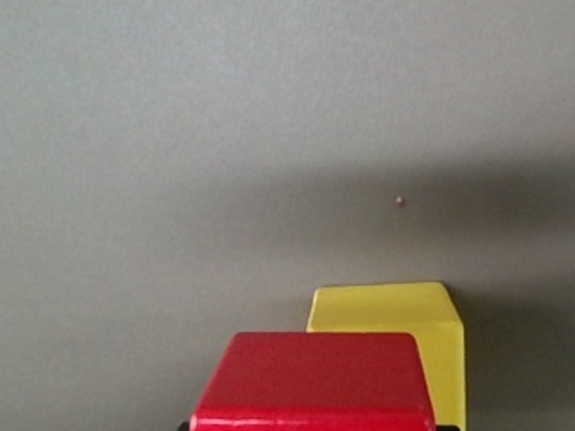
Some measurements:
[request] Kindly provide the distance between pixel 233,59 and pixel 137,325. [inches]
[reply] 4 in.
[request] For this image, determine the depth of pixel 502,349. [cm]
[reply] 24 cm.
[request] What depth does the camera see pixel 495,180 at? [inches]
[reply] 9 in.
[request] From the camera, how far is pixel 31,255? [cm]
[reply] 25 cm.
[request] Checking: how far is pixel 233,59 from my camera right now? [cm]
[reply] 23 cm.
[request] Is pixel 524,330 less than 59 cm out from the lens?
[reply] Yep.
